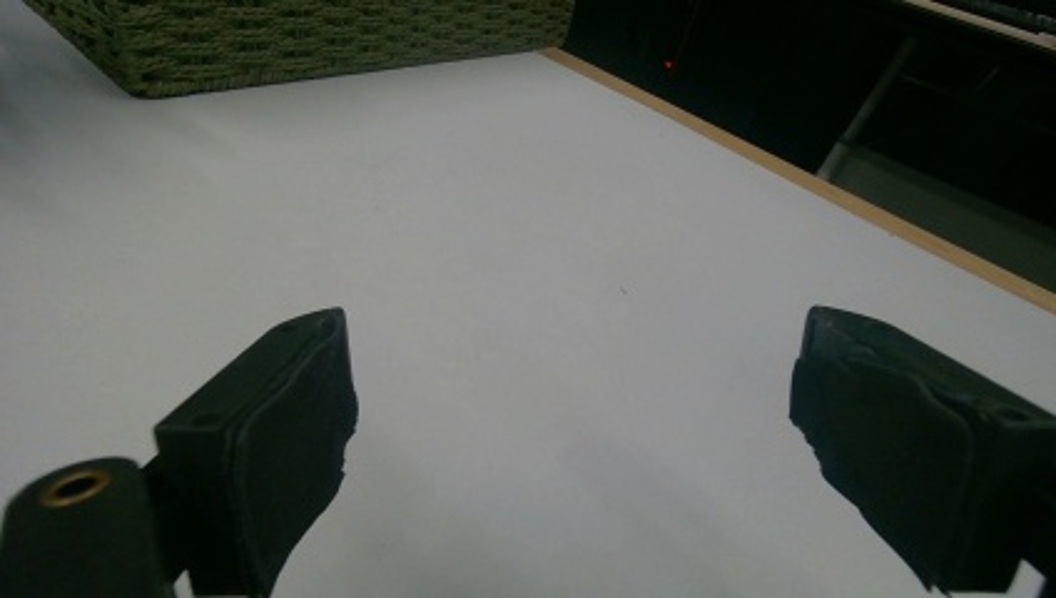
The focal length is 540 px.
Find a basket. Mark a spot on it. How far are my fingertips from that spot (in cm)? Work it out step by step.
Where the fingertips would meet: at (569, 330), depth ≈ 11.2 cm
Basket: at (300, 43), depth ≈ 33.0 cm
Ahead = object depth − fingertip depth = 33.0 − 11.2 = 21.8 cm
Right of the fingertips ≈ -14.8 cm
Down from the fingertips ≈ -16.3 cm
Distance = √(ahead² + right² + down²) = √(21.8² + (-14.8)² + (-16.3)²) = 31.0 cm
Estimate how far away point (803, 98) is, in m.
1.499
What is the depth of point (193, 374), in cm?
16.8
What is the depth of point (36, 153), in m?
0.231
